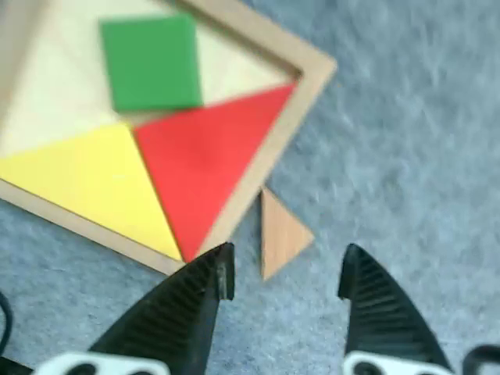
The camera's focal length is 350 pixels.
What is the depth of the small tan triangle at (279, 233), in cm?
16.5
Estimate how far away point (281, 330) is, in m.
0.19
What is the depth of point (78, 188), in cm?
15.5
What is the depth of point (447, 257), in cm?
17.4
